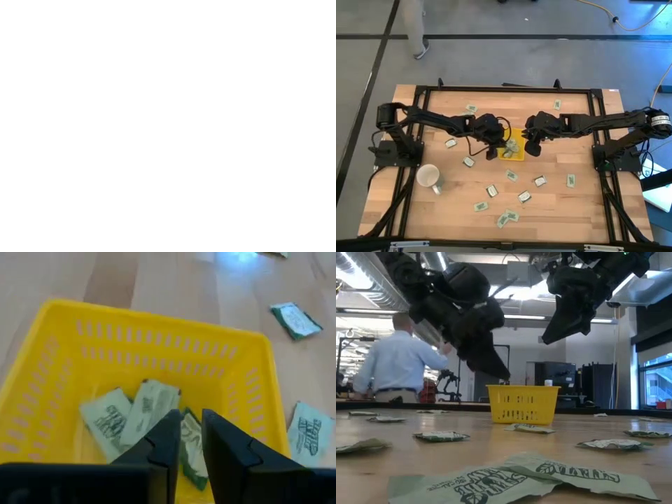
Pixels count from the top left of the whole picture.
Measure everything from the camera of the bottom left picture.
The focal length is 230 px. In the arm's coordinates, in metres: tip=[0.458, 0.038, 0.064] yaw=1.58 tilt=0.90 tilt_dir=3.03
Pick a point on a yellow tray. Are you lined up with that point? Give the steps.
Yellow tray: pixel (44, 371)
Going straight down, the gripper lands at: (164, 452)
Error right in the picture ≈ -0.082 m
Error up in the picture ≈ 0.038 m
Picture right, in the arm's axes = (cos(yaw), sin(yaw)) = (cos(1.58), sin(1.58)) = (-0.009, 1.000)
Picture up, in the arm's axes = (-sin(yaw), cos(yaw)) = (-1.000, -0.009)
Move = error right * picture right + error up * picture up = -0.082 * (-0.009, 1.000) + 0.038 * (-1.000, -0.009) = (-0.037, -0.082) m
New position = tip + move = (0.458, 0.038) + (-0.037, -0.082) = (0.421, -0.044) m
Length of the move = sqrt((-0.037)^2 + (-0.082)^2) = 0.090 m
Lined up (within 0.02 m)? 0.090 >= 0.02, so no
